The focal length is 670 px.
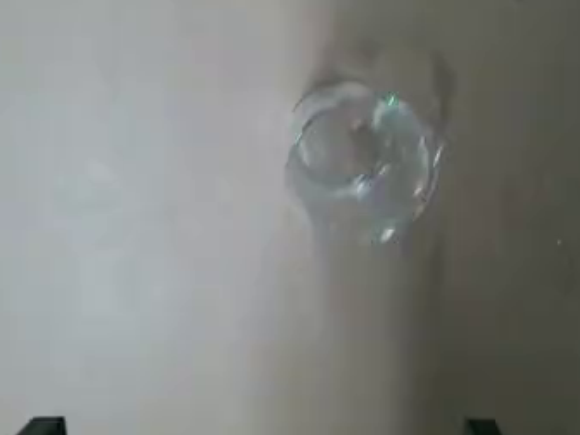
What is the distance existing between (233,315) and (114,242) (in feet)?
0.378

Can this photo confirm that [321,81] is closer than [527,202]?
Yes

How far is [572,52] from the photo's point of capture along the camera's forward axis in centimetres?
51.8

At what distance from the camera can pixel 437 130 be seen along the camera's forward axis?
0.532 m

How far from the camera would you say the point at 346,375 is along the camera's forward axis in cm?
59.0

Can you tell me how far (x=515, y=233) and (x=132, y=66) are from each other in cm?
33.8

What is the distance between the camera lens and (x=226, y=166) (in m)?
0.533

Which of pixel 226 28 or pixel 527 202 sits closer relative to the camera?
pixel 226 28

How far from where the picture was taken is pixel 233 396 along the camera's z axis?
59.1cm

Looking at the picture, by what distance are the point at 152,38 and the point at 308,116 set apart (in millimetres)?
131

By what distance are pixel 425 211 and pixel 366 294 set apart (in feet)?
0.283

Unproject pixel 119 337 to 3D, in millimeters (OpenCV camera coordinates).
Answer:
(-143, 102, 570)

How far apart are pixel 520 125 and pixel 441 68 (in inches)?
3.18

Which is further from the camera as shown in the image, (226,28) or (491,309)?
(491,309)

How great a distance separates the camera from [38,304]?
0.558 meters

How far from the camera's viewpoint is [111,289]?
0.557 metres

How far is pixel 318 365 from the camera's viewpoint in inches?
23.08

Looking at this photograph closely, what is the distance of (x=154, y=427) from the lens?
596 millimetres

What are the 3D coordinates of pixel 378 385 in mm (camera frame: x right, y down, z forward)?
(79, 150, 595)

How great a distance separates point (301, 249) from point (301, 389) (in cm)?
13.0

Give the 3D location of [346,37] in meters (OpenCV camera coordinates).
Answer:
(0.043, -0.137, 0.508)
